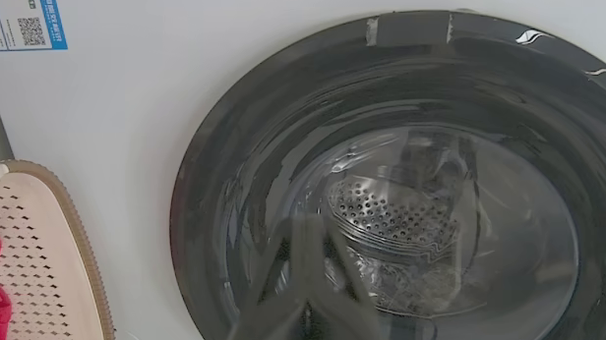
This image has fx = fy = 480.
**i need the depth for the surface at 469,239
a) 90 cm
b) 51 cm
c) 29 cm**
b

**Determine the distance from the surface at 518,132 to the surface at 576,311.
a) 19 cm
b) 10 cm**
a

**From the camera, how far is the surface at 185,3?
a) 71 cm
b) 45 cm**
b

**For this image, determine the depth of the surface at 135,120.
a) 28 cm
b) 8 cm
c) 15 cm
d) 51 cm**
d

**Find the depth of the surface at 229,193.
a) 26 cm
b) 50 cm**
b

